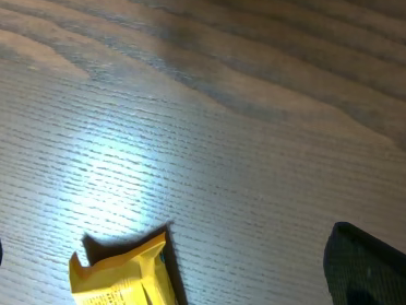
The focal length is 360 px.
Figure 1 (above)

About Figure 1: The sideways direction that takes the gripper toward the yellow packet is left.
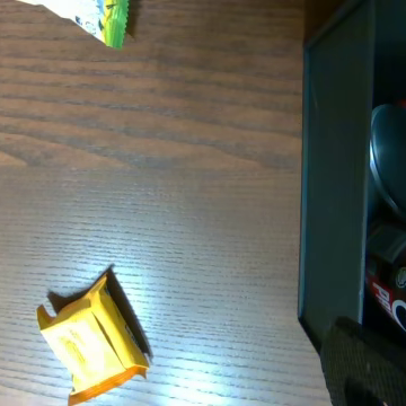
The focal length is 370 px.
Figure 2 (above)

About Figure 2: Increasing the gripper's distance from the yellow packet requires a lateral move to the right.
